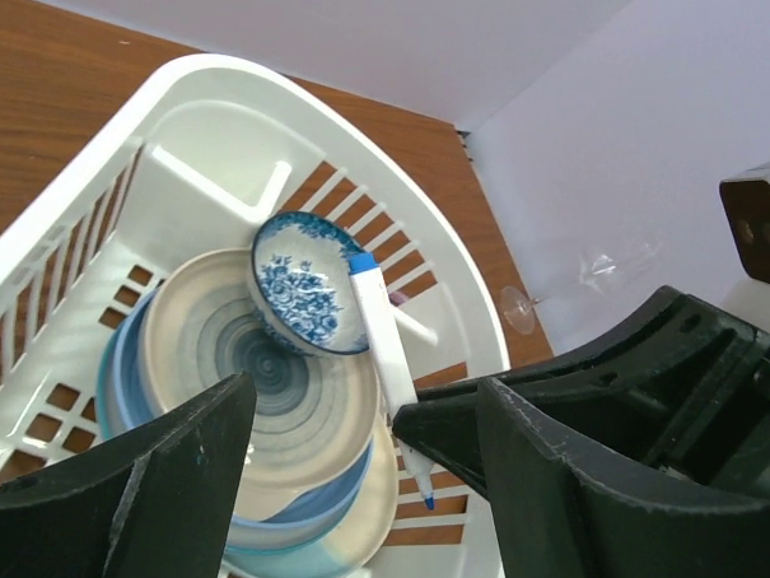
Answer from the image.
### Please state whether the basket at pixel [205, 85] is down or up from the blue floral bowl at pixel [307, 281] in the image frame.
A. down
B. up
B

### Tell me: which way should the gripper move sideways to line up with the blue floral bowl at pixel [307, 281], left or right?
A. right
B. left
B

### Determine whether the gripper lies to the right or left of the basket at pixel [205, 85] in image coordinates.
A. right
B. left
A

